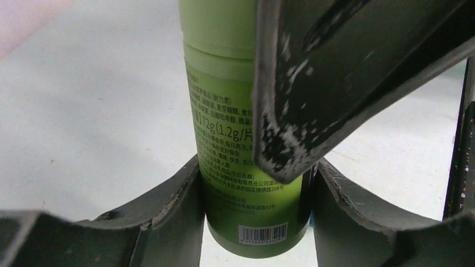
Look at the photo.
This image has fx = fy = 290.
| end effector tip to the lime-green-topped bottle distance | 0.05 metres |
